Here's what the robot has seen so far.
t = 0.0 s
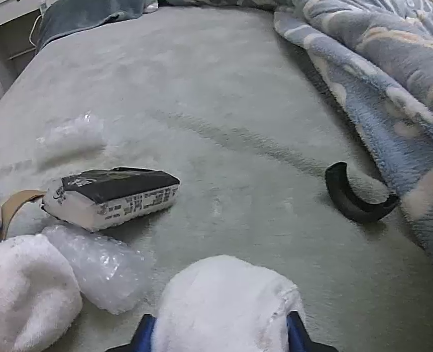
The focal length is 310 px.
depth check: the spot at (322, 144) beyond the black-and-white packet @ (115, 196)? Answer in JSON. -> {"value": true}
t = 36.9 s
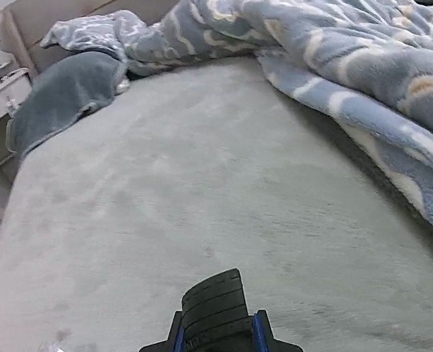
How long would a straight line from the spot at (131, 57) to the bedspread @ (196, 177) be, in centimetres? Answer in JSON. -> {"value_cm": 71.2}
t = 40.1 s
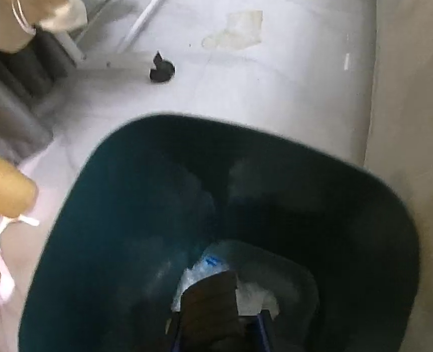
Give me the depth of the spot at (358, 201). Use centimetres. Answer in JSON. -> {"value_cm": 17.7}
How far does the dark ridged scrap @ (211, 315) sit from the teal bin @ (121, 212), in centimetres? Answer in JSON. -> {"value_cm": 15.8}
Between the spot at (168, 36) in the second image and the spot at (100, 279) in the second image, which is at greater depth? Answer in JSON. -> {"value": "spot at (168, 36) in the second image"}
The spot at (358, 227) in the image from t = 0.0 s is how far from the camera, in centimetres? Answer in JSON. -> {"value_cm": 17.8}
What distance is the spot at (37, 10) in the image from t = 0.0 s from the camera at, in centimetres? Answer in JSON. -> {"value_cm": 123.7}
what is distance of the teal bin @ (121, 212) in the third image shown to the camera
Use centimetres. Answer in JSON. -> {"value_cm": 24.1}
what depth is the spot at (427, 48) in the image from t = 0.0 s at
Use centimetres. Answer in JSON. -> {"value_cm": 22.1}
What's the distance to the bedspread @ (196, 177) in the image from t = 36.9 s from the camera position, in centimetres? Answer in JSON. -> {"value_cm": 34.1}
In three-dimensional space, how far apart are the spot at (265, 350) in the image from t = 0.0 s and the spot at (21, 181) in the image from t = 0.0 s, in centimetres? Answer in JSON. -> {"value_cm": 25.2}
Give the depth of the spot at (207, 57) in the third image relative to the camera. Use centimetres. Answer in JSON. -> {"value_cm": 61.1}
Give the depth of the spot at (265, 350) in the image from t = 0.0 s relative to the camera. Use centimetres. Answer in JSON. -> {"value_cm": 8.7}
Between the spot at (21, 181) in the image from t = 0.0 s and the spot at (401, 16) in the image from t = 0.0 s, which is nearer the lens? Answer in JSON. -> {"value": "spot at (21, 181) in the image from t = 0.0 s"}
